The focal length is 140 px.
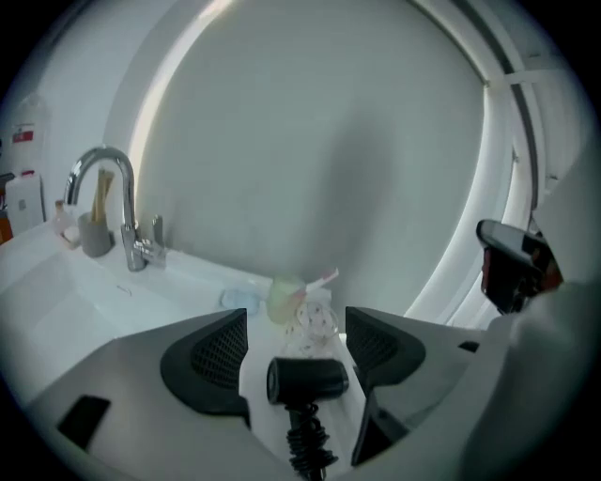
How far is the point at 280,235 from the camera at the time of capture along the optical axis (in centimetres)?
49.4

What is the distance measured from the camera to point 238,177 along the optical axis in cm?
40.6

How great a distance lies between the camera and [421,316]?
0.747m

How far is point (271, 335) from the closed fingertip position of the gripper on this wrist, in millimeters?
246

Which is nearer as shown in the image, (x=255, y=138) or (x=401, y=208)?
(x=255, y=138)

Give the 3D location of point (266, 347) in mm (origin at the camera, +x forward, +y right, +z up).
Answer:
(254, -72, -226)

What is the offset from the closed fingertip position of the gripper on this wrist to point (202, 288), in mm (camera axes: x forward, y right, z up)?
(199, -257, -71)

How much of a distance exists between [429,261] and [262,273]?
93.7cm

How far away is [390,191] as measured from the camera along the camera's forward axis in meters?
0.492

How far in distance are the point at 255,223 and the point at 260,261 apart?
0.484 feet

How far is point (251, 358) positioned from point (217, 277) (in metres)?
0.213

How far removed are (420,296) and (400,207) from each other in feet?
2.377

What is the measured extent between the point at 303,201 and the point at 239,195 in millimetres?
211

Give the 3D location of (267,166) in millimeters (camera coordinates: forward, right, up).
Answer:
(409, -104, 230)

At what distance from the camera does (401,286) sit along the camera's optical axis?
0.700m

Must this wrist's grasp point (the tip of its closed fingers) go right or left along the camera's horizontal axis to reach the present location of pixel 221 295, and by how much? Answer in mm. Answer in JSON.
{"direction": "left", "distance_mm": 203}

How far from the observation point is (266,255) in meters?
0.512

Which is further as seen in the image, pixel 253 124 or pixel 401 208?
pixel 401 208

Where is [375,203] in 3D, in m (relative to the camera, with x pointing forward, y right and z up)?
(0.502, 0.289, 0.142)

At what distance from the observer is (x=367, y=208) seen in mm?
504

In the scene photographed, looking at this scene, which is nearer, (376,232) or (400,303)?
(376,232)

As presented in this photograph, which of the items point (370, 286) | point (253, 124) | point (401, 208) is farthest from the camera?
point (370, 286)

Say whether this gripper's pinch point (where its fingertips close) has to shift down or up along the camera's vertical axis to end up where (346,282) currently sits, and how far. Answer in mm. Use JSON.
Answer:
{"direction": "down", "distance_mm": 140}

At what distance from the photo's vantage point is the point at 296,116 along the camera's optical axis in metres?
0.360

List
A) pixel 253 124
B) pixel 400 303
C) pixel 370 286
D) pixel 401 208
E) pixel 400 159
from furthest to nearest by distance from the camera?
pixel 400 303
pixel 370 286
pixel 401 208
pixel 400 159
pixel 253 124

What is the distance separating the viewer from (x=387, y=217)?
0.531m

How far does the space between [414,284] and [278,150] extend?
39.68 inches
